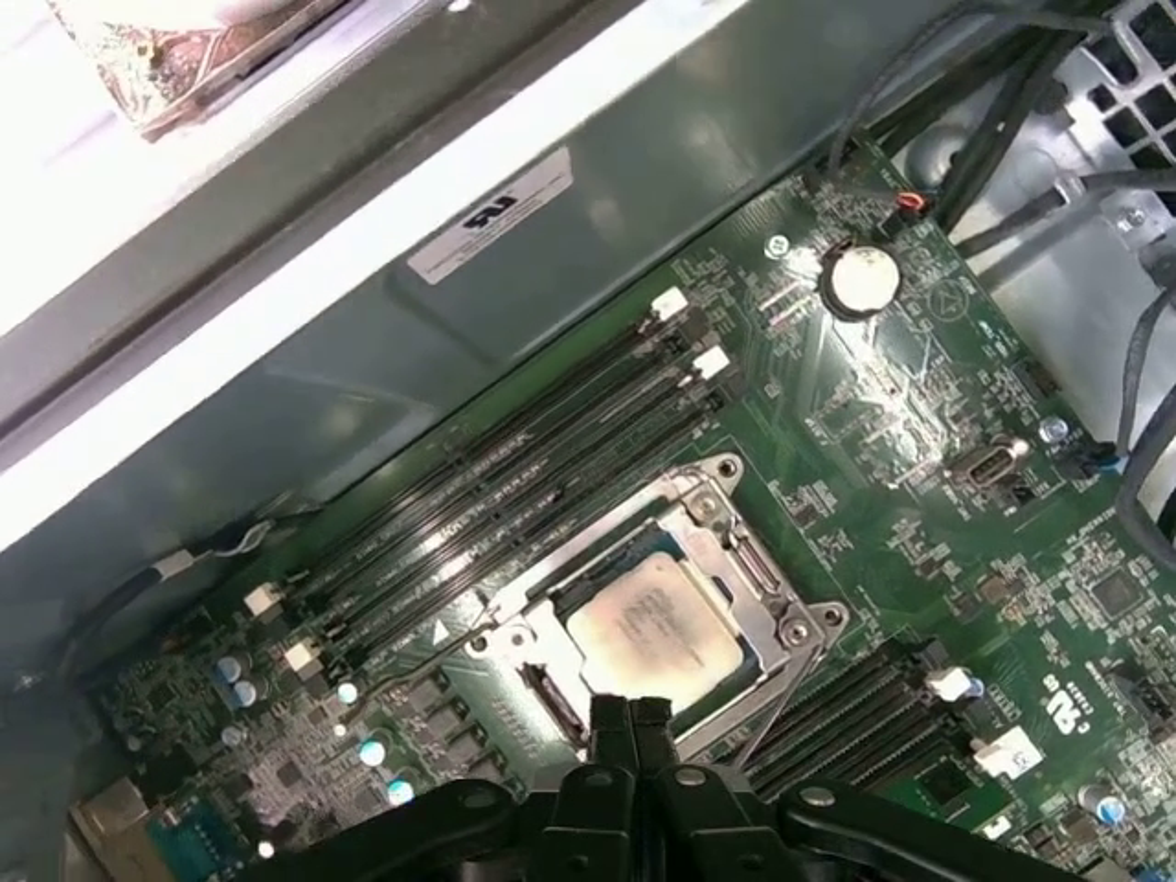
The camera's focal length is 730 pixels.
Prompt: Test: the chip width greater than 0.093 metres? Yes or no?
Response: No.

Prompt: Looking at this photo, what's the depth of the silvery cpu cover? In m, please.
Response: 0.22

